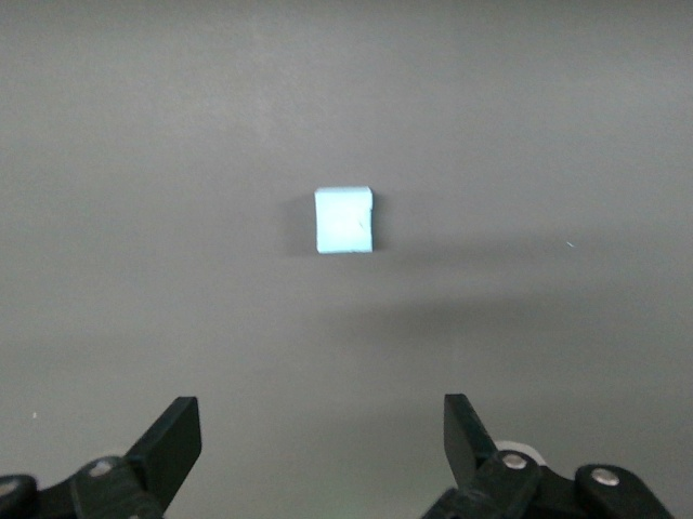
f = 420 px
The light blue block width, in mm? about 56 mm
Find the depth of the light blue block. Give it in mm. about 431 mm
